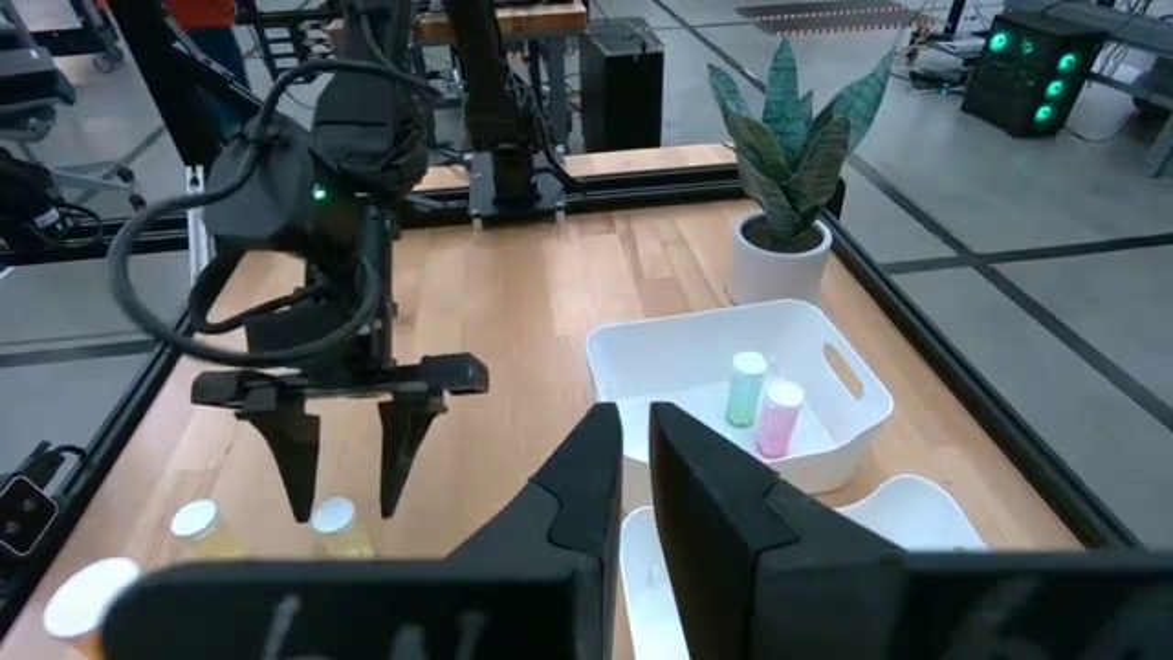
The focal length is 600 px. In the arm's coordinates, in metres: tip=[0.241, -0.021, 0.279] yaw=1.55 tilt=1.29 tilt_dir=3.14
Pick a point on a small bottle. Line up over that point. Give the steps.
Small bottle: pixel (334, 525)
Going straight down, the gripper lands: below the image
Error right in the image ≈ -0.173 m
Error up in the image ≈ 0.138 m
Image right, in the arm's axes = (cos(yaw), sin(yaw)) = (cos(1.55), sin(1.55)) = (0.021, 1.000)
Image up, in the arm's axes = (-sin(yaw), cos(yaw)) = (-1.000, 0.021)
Move = error right × image right + error up × image up = -0.173 × (0.021, 1.000) + 0.138 × (-1.000, 0.021) = (-0.142, -0.170) m
Goal = tip + move = (0.241, -0.021) + (-0.142, -0.170) = (0.099, -0.191) m
Length of the move = √((-0.142)² + (-0.170)²) = 0.222 m
Lined up to begin with (within 0.02 m)? 0.222 ≥ 0.02, so no
